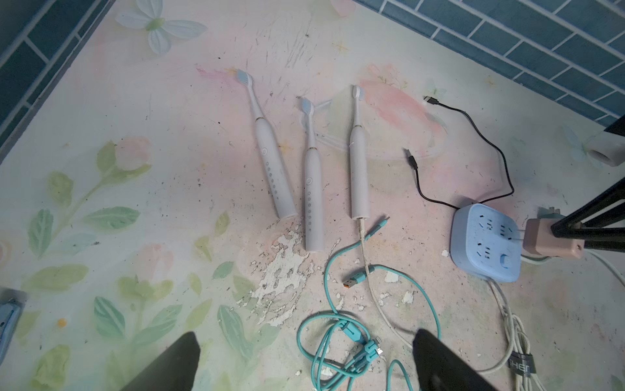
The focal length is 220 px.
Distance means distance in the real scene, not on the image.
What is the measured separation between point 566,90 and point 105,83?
849 mm

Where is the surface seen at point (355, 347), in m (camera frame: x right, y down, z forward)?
(0.064, 0.162, 0.275)

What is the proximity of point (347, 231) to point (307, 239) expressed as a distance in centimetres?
6.3

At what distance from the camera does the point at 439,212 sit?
0.348 metres

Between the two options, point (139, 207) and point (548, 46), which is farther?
point (548, 46)

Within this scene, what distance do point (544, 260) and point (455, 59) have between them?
1.262 feet

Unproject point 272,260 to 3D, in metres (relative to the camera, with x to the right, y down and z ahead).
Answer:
(-0.041, 0.060, 0.277)

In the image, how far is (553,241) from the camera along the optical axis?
25.5 cm

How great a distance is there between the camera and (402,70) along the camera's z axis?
0.406 metres

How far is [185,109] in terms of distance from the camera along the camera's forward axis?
0.298 m

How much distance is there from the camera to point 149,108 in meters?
0.289

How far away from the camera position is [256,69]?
338mm

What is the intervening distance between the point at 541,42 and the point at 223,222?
65.6 cm

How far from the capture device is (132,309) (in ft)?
0.770

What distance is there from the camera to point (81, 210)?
0.805 feet

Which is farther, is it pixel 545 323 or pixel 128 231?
pixel 545 323

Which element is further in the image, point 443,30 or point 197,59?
point 443,30
